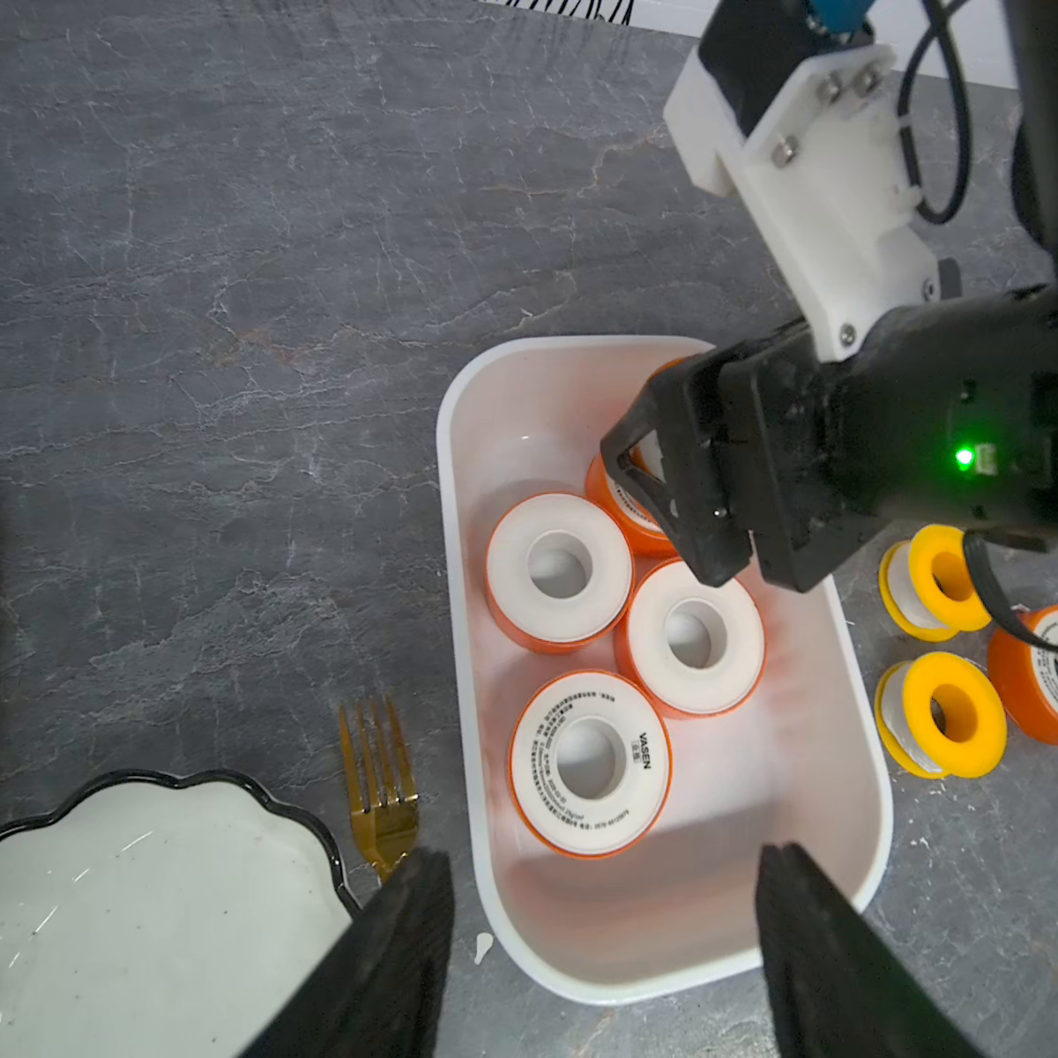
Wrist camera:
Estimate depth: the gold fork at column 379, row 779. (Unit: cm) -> 25.5 cm.
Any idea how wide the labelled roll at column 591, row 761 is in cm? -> 6.9 cm.
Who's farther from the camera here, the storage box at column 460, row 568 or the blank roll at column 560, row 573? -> The blank roll.
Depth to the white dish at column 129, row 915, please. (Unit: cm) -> 21.7 cm.
